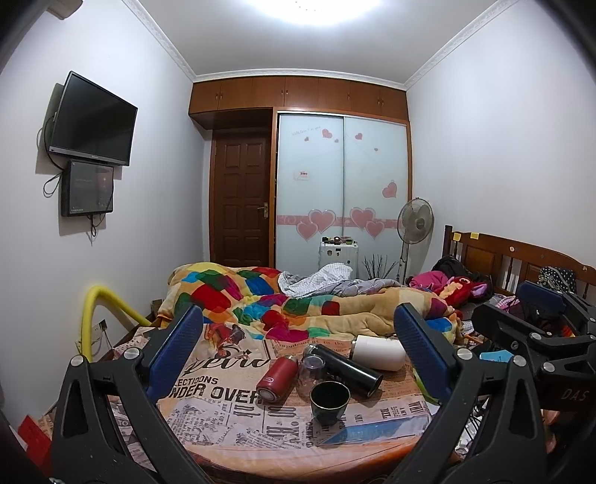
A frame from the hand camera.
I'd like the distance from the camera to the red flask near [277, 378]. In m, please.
About 0.413 metres from the camera.
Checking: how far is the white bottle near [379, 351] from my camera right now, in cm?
Close to 47.1 centimetres.
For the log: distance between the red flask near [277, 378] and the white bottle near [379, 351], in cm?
About 24.3 centimetres, straight-line.
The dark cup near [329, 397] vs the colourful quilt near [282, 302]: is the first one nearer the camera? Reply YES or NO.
YES
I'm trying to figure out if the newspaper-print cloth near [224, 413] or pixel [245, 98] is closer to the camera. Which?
I'd say the newspaper-print cloth near [224, 413].
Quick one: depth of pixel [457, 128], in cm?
That's 136.2 centimetres.
